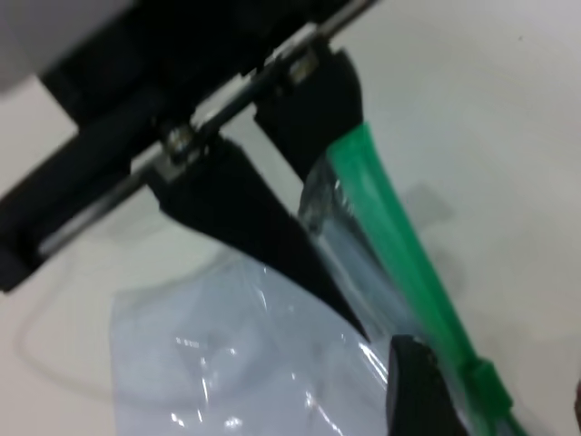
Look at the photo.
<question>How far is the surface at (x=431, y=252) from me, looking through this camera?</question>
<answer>27.4 cm</answer>
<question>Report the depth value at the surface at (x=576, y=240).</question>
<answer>25.9 cm</answer>
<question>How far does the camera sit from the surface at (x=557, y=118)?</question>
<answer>28.9 cm</answer>
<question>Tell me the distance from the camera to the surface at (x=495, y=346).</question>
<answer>24.7 cm</answer>
